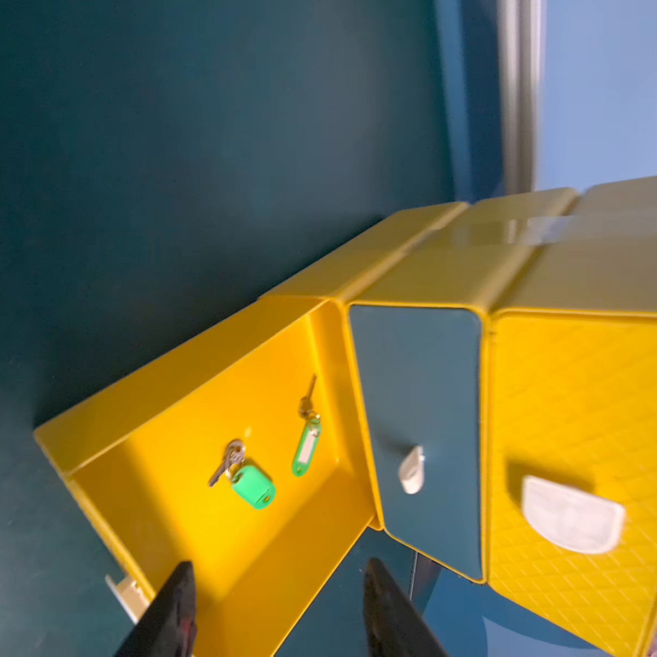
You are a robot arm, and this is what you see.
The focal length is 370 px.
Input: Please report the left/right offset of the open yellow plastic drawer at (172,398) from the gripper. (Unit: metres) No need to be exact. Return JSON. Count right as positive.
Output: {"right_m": -0.05}
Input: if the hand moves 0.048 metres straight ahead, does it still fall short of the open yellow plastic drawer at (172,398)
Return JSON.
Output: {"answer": true}
